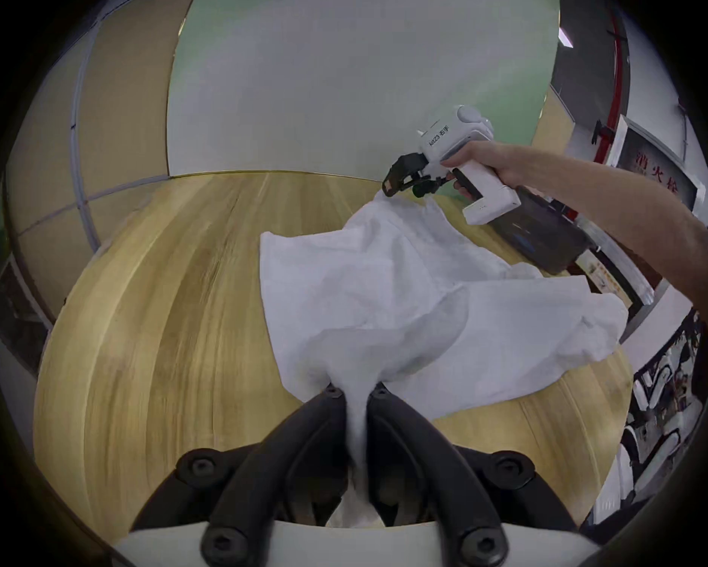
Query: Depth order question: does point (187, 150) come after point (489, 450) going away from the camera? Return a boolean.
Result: True
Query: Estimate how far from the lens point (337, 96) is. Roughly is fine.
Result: The distance between the lens and point (337, 96) is 37 cm.
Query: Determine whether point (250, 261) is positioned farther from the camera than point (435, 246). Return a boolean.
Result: False
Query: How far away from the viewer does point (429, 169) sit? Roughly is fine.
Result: The distance from the camera to point (429, 169) comes out to 31 cm.
